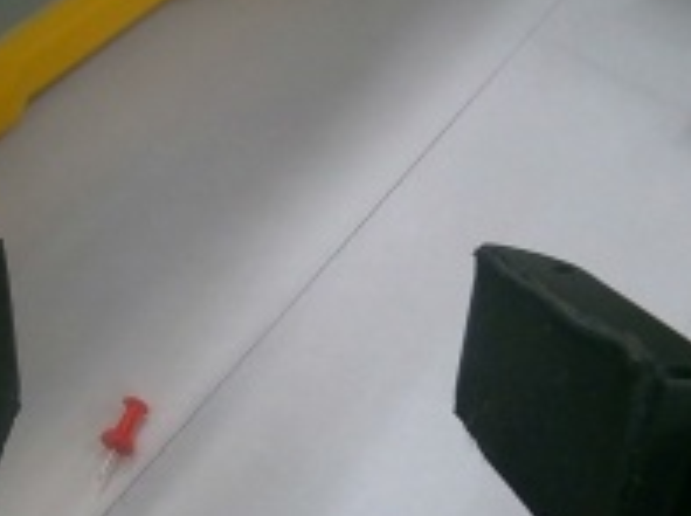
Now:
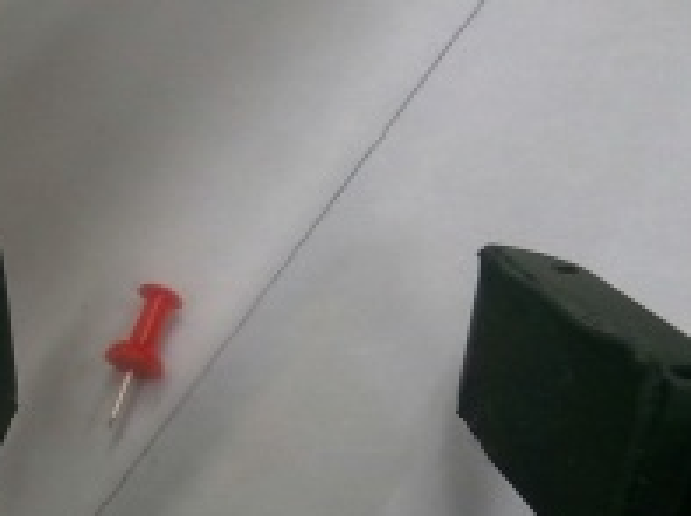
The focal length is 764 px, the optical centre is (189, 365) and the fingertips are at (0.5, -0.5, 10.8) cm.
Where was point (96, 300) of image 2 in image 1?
[93, 405]
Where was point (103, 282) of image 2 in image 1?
[98, 394]
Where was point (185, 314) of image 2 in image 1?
[150, 416]
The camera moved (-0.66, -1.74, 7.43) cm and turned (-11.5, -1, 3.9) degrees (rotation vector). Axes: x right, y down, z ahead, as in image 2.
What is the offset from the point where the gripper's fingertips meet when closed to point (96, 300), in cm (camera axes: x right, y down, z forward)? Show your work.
Match in image 1: (93, 405)
Lens distortion: small
Corrected for the turn = (93, 405) rotated by (11.5, 1, -3.9) degrees = (103, 257)
Shift in y = 257 - 300 = -43 px
Pixels from centre = 257 - 365 = -108 px
Depth = (focal length * move down - pixels from centre * move ahead) / shift = (764 * (-1.74) - (-108) * 7.43) / (-43) = (-1329.36 - (-802.44)) / (-43) = -526.92 / (-43) = 12.3 cm
Right of the camera = (x - centre x) * depth / focal length = (96 - 189) * 12.3 / 764 = -1.5 cm
Down from the camera = (y - centre y) * depth / focal length = (300 - 365) * 12.3 / 764 = -1.0 cm
From the fingertips = (right, down, depth) - fingertips = (-1.5, -1.0, 12.3) - (0.5, -0.5, 10.8) = (-2.0, -0.5, 1.5) cm
Between the fingers? no
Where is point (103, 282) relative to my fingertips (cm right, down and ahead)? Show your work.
Match in image 1: (98, 394)
Lens distortion: small
Corrected for the turn = (98, 394) rotated by (11.5, 1, -3.9) degrees = (107, 246)
Shift in y = 246 - 282 = -36 px
Pixels from centre = 246 - 365 = -119 px
Depth = (focal length * move down - pixels from centre * move ahead) / shift = (764 * (-1.74) - (-119) * 7.43) / (-36) = (-1329.36 - (-884.17)) / (-36) = -445.19 / (-36) = 12.4 cm
Right of the camera = (x - centre x) * depth / focal length = (103 - 189) * 12.4 / 764 = -1.4 cm
Down from the camera = (y - centre y) * depth / focal length = (282 - 365) * 12.4 / 764 = -1.3 cm
From the fingertips = (right, down, depth) - fingertips = (-1.4, -1.3, 12.4) - (0.5, -0.5, 10.8) = (-1.9, -0.8, 1.6) cm
Between the fingers? no
